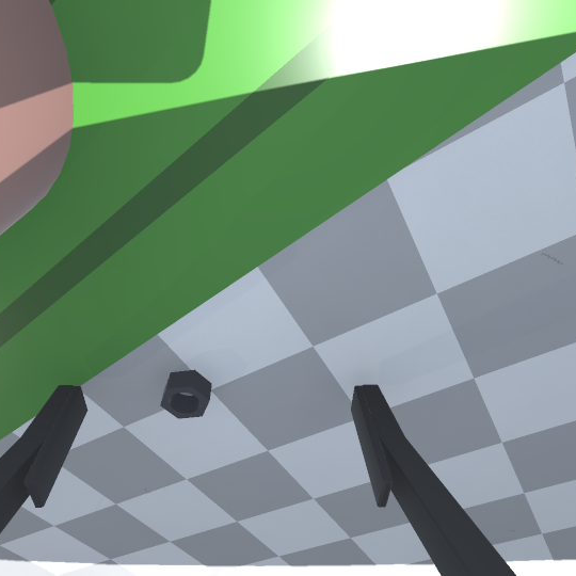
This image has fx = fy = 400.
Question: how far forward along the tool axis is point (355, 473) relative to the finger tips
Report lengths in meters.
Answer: Roughly 0.007m.

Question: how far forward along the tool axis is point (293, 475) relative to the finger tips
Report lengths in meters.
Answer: Roughly 0.007m.

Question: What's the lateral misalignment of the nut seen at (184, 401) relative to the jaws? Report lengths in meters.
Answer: That's 0.011m left.

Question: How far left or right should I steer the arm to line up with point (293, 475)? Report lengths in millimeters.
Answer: Probably 25mm right.

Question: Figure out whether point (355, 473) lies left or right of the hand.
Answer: I'm going with right.

